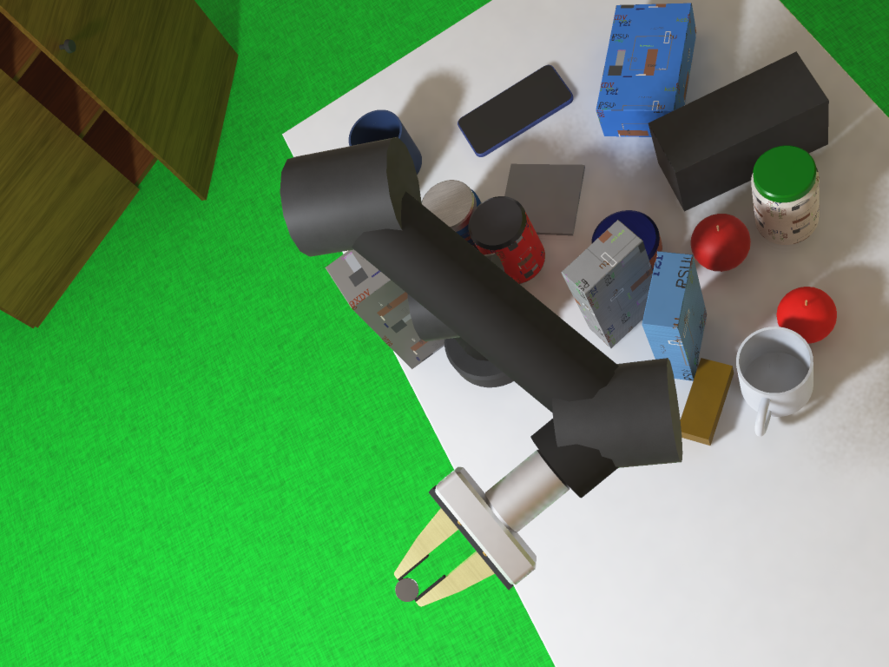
Estimate how far from the lens point <535, 200> is. Answer in metres.
=> 1.4
I need the depth offset of point <801, 45> relative to the box @ <611, 283>, please. Answer in metres.
=> 0.2
Please estimate how far point <470, 429> lies from the coin @ <406, 590>. Answer in metres.
=> 0.4
